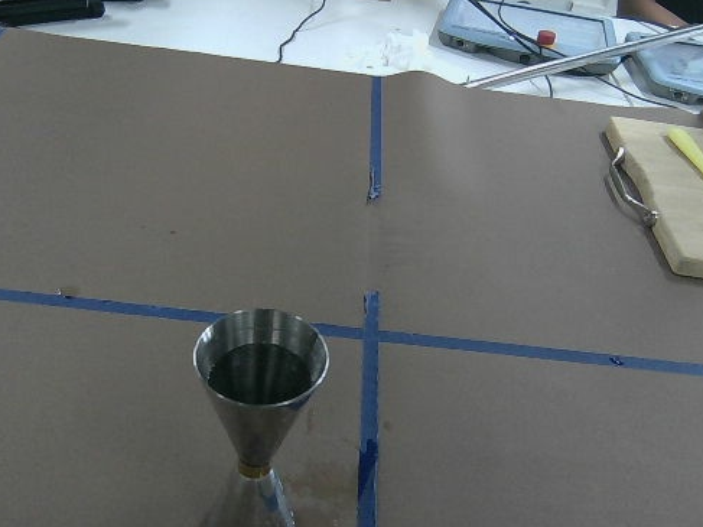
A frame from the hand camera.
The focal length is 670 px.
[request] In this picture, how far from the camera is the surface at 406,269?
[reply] 47.8 cm.
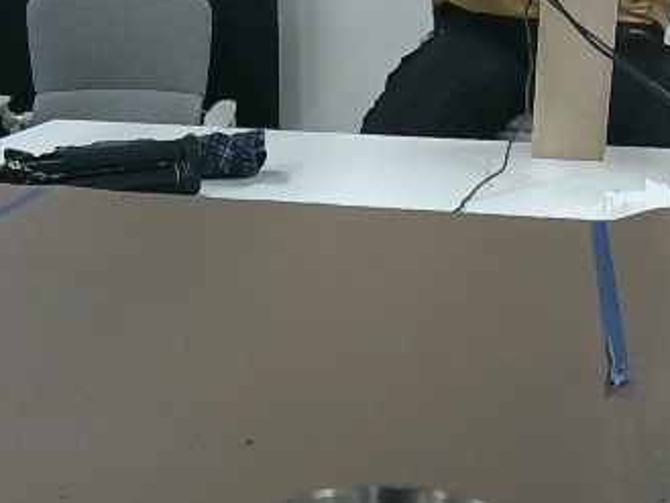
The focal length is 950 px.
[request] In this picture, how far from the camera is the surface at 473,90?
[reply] 151.9 cm.
